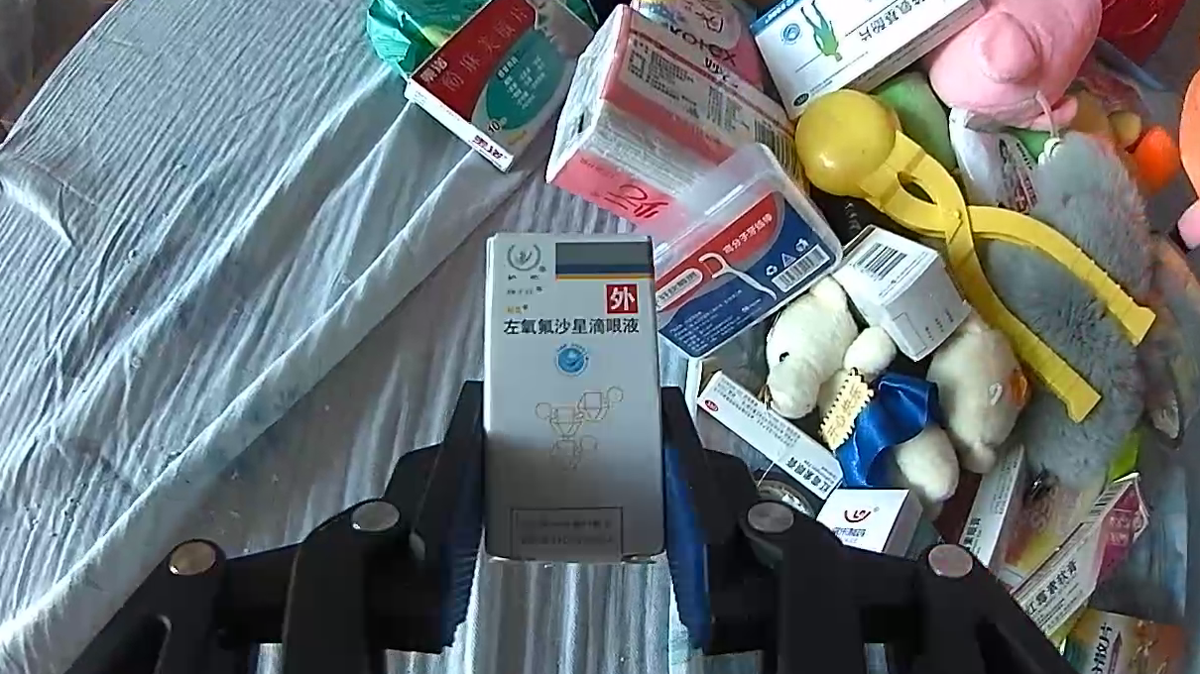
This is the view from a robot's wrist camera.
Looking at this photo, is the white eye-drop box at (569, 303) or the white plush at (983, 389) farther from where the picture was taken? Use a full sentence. Comparing the white plush at (983, 389) and the white eye-drop box at (569, 303), the more distant object is the white plush.
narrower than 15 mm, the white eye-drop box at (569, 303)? Nope
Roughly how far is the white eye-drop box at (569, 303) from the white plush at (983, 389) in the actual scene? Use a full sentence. A straight line from the white eye-drop box at (569, 303) to the white plush at (983, 389) would be 16.6 cm long.
